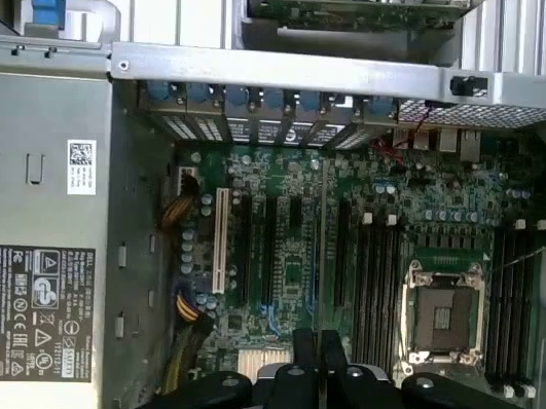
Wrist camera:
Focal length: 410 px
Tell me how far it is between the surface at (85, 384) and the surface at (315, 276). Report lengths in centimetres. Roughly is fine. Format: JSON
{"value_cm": 20}
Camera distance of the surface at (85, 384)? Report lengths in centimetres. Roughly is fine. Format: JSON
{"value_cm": 19}
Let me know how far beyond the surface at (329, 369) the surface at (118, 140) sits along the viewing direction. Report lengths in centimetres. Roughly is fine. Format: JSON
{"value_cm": 9}
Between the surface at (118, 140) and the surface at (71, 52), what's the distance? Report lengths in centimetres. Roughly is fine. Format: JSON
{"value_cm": 4}
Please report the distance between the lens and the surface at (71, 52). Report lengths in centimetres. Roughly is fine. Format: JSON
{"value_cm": 19}
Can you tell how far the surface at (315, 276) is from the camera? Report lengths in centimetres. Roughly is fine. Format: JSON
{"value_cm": 35}
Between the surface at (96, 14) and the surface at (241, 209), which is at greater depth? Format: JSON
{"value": "surface at (241, 209)"}
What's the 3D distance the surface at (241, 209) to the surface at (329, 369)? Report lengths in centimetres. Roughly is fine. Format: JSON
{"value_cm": 24}
